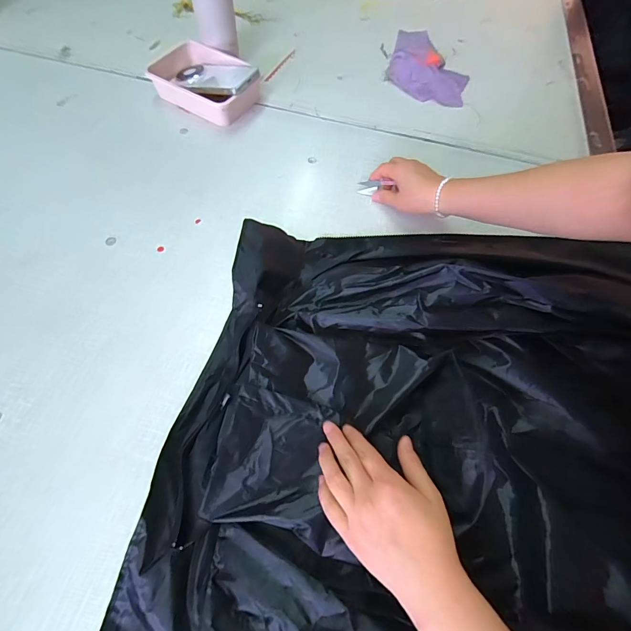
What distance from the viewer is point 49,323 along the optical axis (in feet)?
1.406

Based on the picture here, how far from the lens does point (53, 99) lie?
61.2 centimetres

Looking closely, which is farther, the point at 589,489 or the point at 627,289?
the point at 627,289

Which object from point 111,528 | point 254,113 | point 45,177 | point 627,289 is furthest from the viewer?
point 254,113

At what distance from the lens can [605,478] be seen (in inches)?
15.04

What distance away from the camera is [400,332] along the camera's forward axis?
407 millimetres

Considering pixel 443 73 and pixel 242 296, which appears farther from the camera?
pixel 443 73

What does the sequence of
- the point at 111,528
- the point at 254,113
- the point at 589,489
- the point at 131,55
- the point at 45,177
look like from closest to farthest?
the point at 111,528
the point at 589,489
the point at 45,177
the point at 254,113
the point at 131,55

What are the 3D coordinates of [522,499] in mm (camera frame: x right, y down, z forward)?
(208, 185, 357)

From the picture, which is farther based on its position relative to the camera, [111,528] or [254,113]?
[254,113]

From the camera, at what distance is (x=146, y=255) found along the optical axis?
1.573ft

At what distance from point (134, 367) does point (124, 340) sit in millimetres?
38

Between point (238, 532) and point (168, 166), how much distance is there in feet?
1.674

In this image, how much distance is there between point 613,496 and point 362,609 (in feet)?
0.940

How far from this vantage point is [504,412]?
414 millimetres

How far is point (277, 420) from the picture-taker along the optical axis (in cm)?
36.3

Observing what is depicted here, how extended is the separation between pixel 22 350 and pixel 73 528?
0.686ft

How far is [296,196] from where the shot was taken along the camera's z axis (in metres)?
0.540

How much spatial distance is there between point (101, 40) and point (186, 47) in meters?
0.242

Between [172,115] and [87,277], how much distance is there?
13.07 inches

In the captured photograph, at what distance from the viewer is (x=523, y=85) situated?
733 mm

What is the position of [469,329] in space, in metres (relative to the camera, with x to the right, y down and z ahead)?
(0.172, 0.015, 0.398)

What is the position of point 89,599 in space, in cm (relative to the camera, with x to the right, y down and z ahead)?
(-19.9, 25.0, 31.3)
